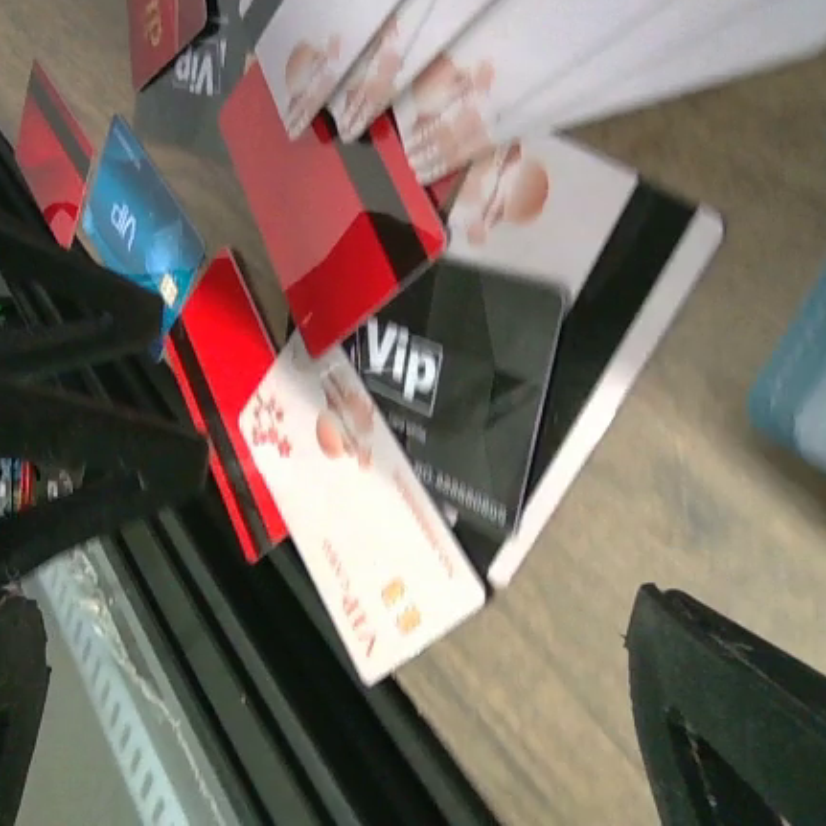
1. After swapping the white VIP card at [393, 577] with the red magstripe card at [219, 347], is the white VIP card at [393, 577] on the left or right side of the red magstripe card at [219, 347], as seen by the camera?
Left.
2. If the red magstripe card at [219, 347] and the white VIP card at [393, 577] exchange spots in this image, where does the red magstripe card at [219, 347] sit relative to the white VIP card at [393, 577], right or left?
Right.
